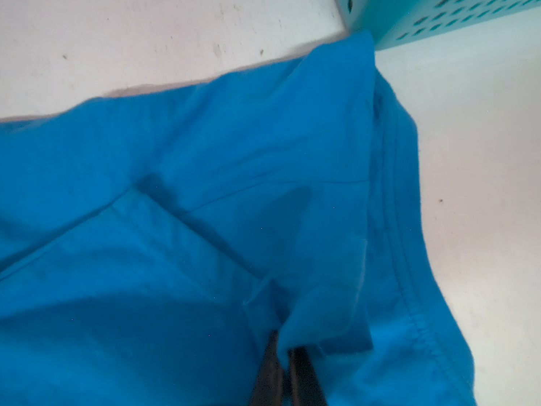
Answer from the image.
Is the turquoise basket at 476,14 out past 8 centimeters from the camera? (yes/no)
Yes
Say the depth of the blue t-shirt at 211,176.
Approx. 12.7 centimeters
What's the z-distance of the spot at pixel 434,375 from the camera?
Approx. 12.5 centimeters
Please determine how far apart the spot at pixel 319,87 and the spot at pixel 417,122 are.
Approx. 7.0 centimeters
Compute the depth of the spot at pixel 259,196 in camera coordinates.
Approx. 12.7 centimeters
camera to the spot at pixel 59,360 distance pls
Approx. 11.2 centimeters
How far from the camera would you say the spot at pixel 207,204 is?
Approx. 12.7 centimeters
